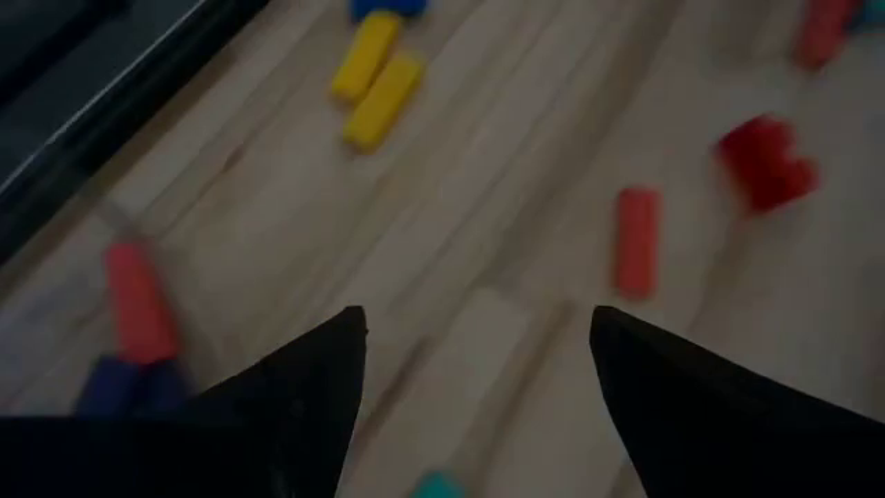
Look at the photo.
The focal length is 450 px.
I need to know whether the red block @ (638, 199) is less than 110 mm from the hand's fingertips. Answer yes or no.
no

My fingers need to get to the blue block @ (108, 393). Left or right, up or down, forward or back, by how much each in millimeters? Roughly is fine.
185 mm left, 91 mm down, 93 mm forward

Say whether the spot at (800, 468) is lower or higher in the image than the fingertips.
lower

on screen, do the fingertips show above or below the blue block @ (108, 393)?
above

